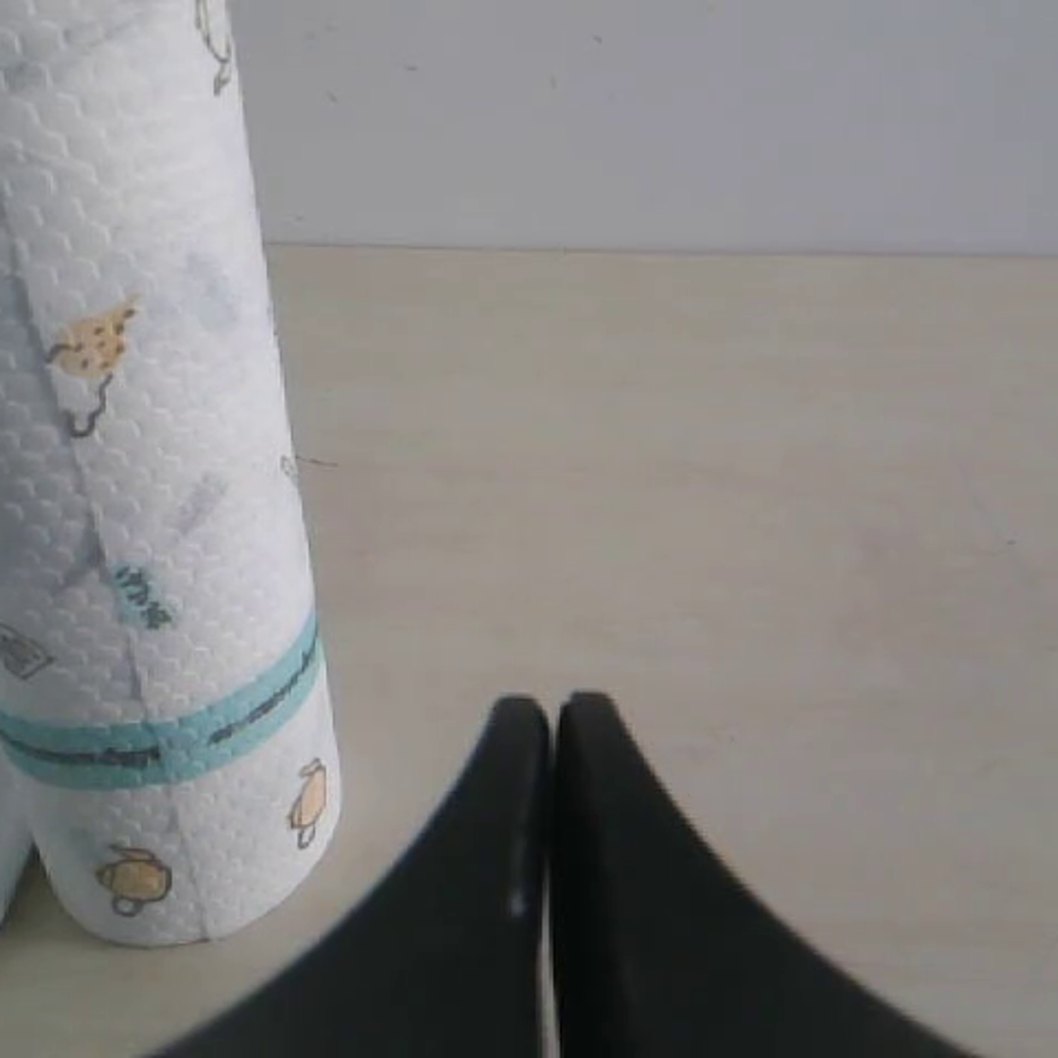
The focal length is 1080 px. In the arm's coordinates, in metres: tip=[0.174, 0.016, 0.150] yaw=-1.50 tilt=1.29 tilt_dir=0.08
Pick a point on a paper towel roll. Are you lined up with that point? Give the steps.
Paper towel roll: at (115, 483)
Spot straight below the gripper: below the picture
Gap right in the picture ≈ -0.087 m
Gap up in the picture ≈ 0.095 m
Picture right, in the arm's axes = (cos(yaw), sin(yaw)) = (cos(-1.50), sin(-1.50)) = (0.071, -0.997)
Picture up, in the arm's axes = (-sin(yaw), cos(yaw)) = (0.997, 0.071)
Move = gap right × picture right + gap up × picture up = -0.087 × (0.071, -0.997) + 0.095 × (0.997, 0.071) = (0.089, 0.093) m
Goal = tip + move = (0.174, 0.016) + (0.089, 0.093) = (0.263, 0.109) m
Distance to move = √(0.089² + 0.093²) = 0.129 m
Lined up (within 0.02 m)? 0.129 ≥ 0.02, so no
